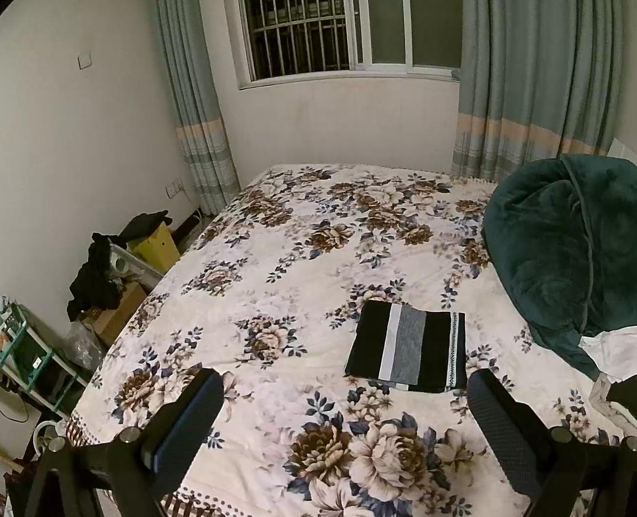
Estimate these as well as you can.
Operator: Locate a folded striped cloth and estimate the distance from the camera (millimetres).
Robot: <408, 352>, 671 millimetres
